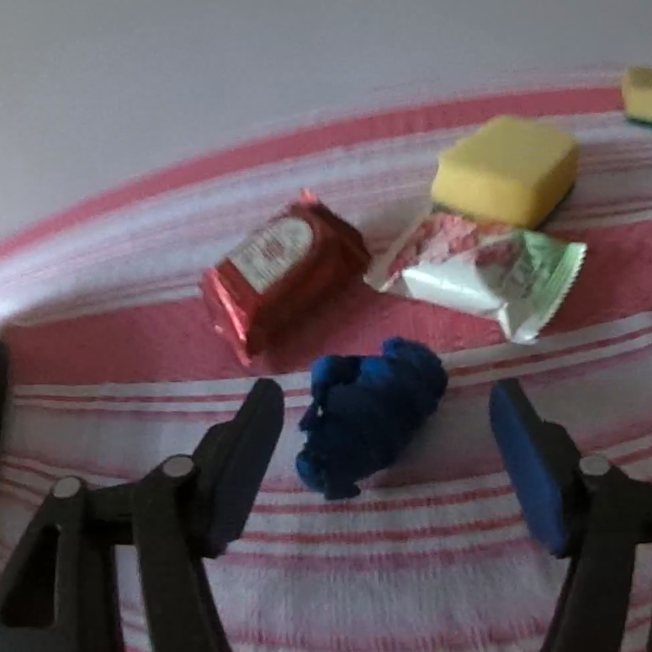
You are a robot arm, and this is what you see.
Is the cloth near column 370, row 404 narrow enough for the robot's fingers, which open to 2.3 cm? Answer: No.
Considering only the image's vertical axis, to reach the cloth near column 370, row 404, which way does the red wrapper near column 308, row 251 need to move? Answer: Down.
